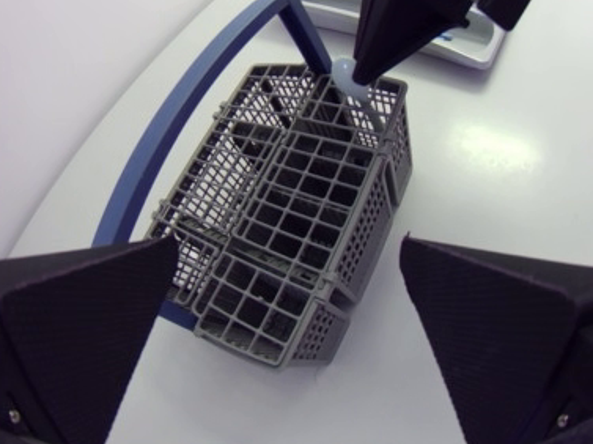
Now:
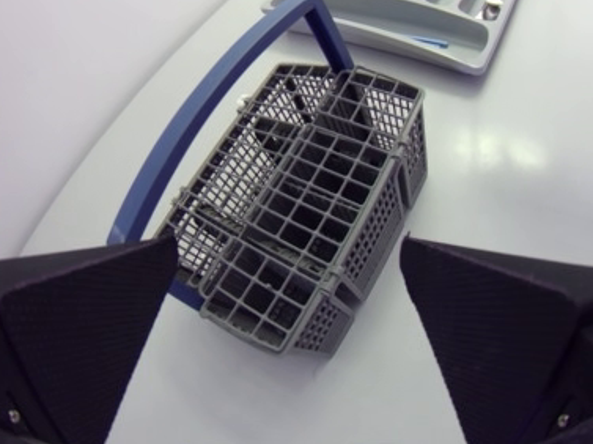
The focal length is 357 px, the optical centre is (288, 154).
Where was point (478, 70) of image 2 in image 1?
[484, 64]
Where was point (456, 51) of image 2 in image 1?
[461, 44]
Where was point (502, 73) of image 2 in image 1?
[506, 68]
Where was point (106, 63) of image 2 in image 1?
[98, 54]
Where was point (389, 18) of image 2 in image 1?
hidden
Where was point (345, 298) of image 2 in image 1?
[339, 303]
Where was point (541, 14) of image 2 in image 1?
[546, 9]
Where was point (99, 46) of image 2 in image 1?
[92, 36]
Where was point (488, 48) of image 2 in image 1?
[493, 42]
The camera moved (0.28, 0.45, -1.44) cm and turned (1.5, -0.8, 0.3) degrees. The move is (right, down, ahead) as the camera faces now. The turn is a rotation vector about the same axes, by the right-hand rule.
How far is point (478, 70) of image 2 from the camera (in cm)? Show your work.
Same point in image 1: (484, 64)
Lens distortion: too large to triangulate
Depth by eye: about 35.7 cm
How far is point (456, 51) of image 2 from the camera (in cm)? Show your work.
Same point in image 1: (461, 44)
Lens distortion: too large to triangulate
Depth by eye: about 42.1 cm
